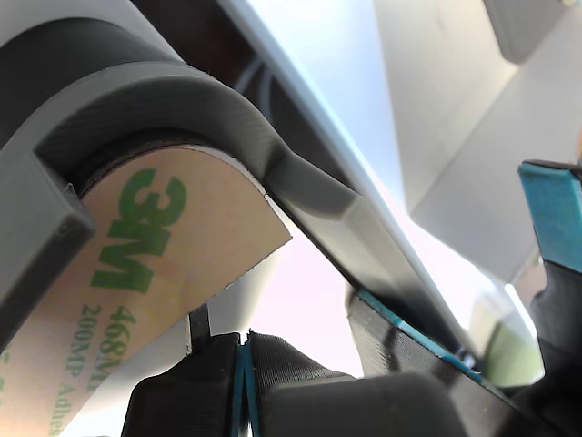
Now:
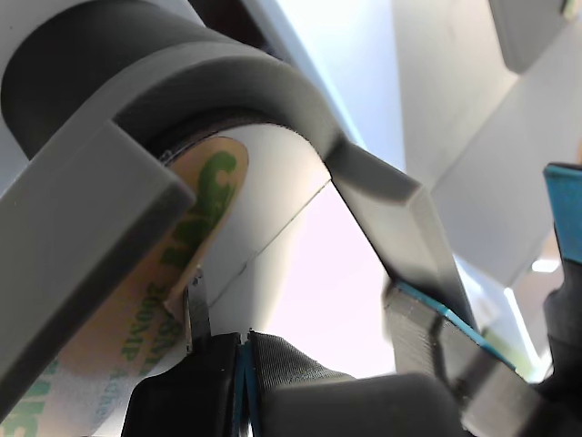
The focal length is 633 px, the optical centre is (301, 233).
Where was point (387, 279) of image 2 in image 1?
[350, 286]
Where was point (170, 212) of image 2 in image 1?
[72, 243]
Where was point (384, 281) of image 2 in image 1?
[346, 289]
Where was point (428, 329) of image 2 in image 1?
[383, 341]
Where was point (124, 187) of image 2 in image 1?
[33, 219]
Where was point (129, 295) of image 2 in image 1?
[65, 315]
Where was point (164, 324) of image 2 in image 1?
[105, 341]
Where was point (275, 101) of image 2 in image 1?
[202, 119]
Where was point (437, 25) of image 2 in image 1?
[426, 19]
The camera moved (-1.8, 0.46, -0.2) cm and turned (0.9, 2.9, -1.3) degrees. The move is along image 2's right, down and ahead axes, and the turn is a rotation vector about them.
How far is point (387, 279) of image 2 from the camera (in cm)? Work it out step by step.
Same point in image 1: (350, 286)
Lens distortion: small
With the camera's turn undone = (350, 286) rotated by (-0.9, -2.9, 1.3) degrees = (317, 297)
Disparity in x = 317 − 387 = -70 px
Pixels from centre = 317 − 301 = 16 px
Depth = (focal length × move right − pixels from centre × move ahead) ÷ disparity = (633 × (-1.8) − 16 × (-0.2)) ÷ (-70) = (-1139.4 − (-3.2)) ÷ (-70) = -1136.2 ÷ (-70) = 16.2 cm
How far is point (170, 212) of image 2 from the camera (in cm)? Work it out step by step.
Same point in image 1: (72, 243)
Lens distortion: too large to triangulate
Estimated depth ≈ 8.0 cm
